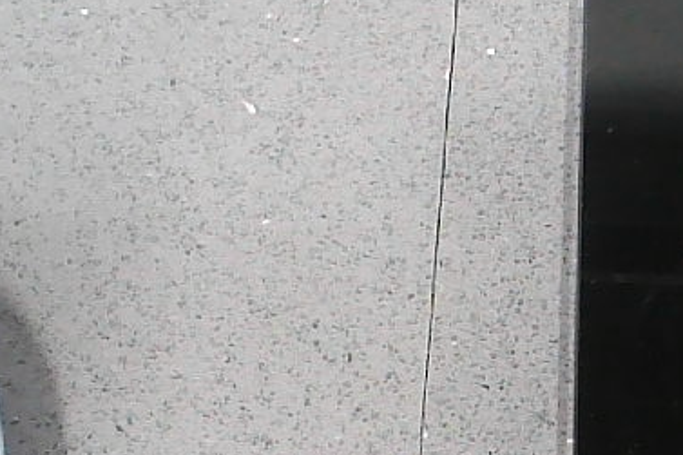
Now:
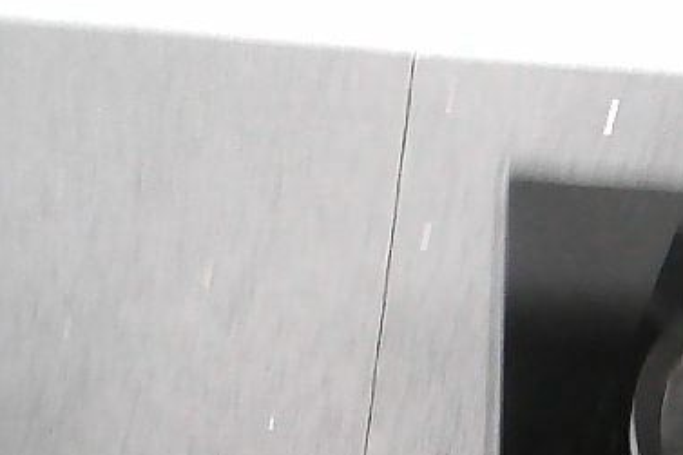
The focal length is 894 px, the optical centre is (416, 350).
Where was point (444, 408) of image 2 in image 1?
[517, 245]
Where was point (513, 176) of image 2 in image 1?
out of view
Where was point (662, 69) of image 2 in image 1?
out of view
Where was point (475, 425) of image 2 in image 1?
[551, 262]
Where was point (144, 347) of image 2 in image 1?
[192, 187]
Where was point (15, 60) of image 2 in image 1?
out of view
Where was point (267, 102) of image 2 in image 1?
out of view
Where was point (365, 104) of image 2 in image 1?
out of view
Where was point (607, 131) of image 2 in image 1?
out of view
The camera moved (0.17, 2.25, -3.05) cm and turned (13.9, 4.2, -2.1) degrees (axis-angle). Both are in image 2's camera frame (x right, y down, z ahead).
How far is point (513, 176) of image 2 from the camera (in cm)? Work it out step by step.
Match in image 1: out of view, so can't triangulate
Depth by eye ≈ 51.1 cm
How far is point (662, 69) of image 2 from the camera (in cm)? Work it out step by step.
Match in image 1: out of view, so can't triangulate
Depth by eye ≈ 57.2 cm
